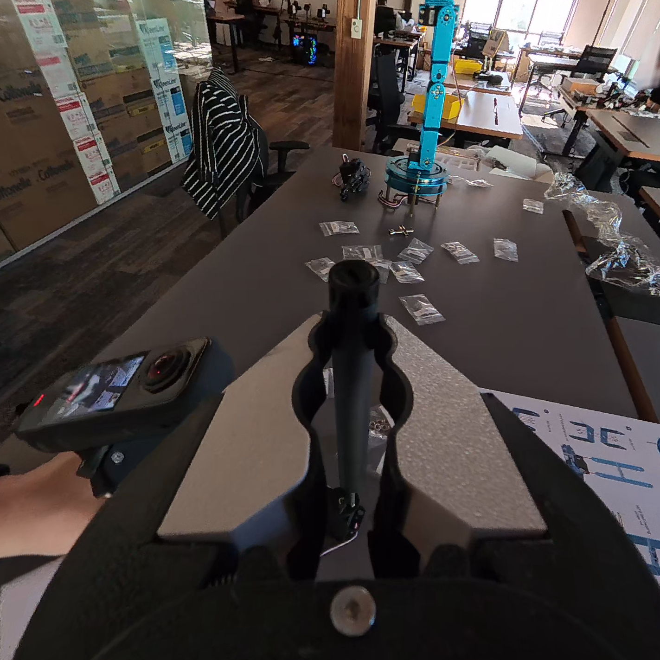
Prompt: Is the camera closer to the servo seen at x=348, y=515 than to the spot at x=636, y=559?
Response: No

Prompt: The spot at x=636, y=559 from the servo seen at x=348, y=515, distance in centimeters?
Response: 22.2 centimetres

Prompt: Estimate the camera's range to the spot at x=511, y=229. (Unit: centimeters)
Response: 69.4 centimetres

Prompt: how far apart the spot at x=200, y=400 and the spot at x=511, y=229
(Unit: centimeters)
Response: 70.1 centimetres

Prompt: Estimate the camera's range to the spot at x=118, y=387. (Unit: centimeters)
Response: 18.3 centimetres

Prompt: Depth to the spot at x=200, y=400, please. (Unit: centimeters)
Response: 16.2 centimetres

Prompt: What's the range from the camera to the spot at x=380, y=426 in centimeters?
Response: 35.7 centimetres

